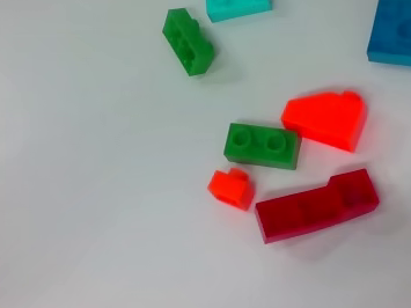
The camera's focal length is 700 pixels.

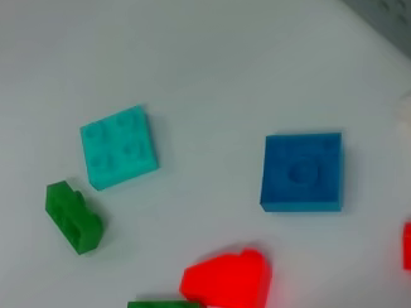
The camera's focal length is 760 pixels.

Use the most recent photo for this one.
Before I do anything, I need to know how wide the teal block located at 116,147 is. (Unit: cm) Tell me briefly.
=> 3.3 cm
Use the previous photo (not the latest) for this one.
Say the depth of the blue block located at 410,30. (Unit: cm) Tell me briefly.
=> Estimated at 31.0 cm.
